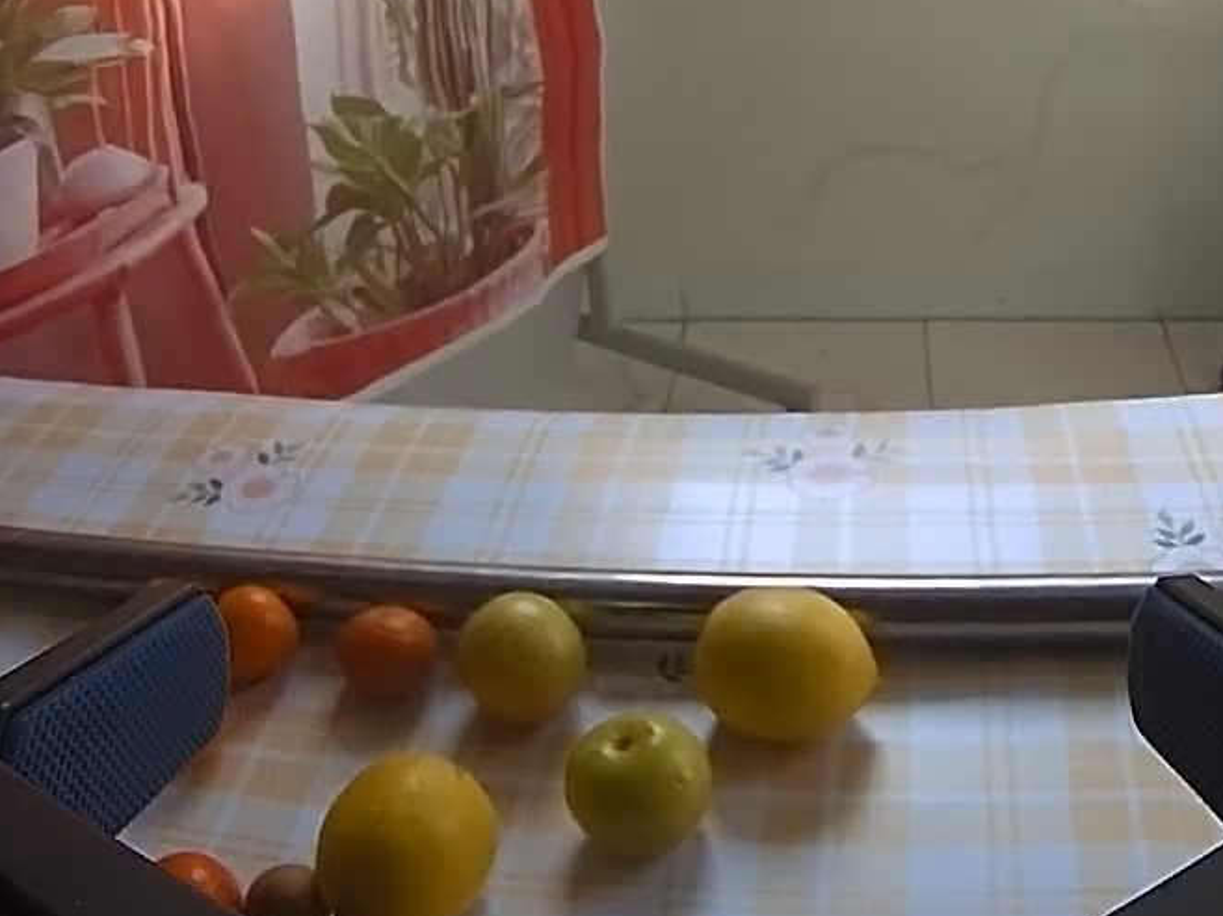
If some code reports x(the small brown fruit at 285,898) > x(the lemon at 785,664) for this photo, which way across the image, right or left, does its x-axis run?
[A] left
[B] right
[A]
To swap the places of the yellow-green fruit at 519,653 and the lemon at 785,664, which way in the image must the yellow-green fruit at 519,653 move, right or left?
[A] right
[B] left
[A]
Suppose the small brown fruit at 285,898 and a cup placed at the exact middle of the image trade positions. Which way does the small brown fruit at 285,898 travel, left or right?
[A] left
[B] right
[B]
